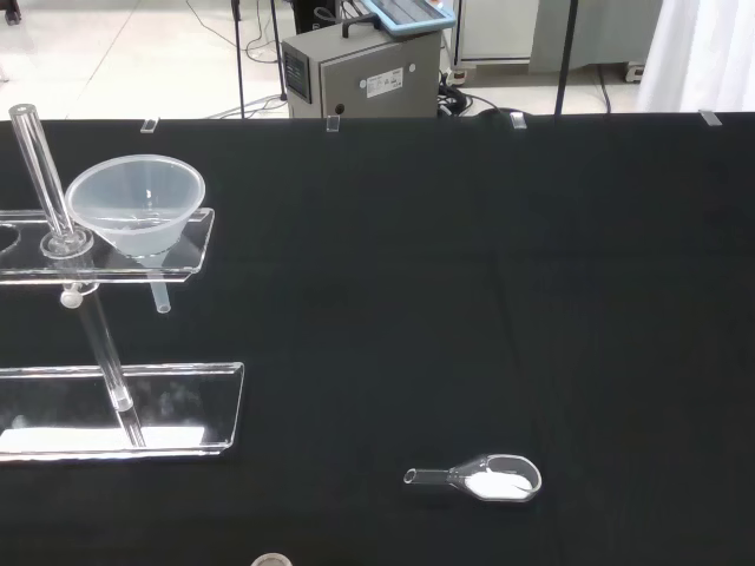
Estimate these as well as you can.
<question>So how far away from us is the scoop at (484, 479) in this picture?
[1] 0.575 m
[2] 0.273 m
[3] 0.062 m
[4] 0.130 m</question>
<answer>[1] 0.575 m</answer>
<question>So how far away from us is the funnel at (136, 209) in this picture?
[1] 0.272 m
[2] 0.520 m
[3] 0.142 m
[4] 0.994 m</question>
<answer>[2] 0.520 m</answer>
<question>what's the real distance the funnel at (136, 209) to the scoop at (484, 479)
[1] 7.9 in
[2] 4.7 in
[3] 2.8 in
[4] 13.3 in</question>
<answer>[4] 13.3 in</answer>
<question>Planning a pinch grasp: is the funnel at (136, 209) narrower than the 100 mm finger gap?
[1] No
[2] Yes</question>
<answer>[2] Yes</answer>
